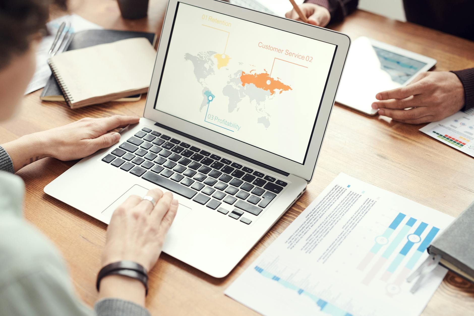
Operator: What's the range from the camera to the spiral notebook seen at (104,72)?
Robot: 43.6 inches.
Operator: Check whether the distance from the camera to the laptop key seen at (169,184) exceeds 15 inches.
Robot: Yes.
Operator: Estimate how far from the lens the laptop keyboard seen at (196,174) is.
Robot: 36.2 inches.
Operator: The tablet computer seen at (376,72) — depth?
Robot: 45.2 inches.
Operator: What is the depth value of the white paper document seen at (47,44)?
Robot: 47.5 inches.
